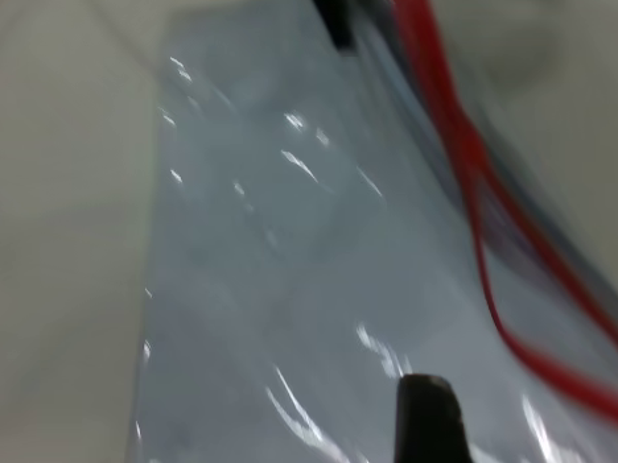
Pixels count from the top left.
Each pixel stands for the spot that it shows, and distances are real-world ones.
A straight line from the spot at pixel 617,164 to the spot at pixel 163,372 would be 8 inches long.
Measured from the camera, the spot at pixel 239,449 is 12 inches away.
distance from the spot at pixel 239,449 to the spot at pixel 107,321 is roughly 3 inches
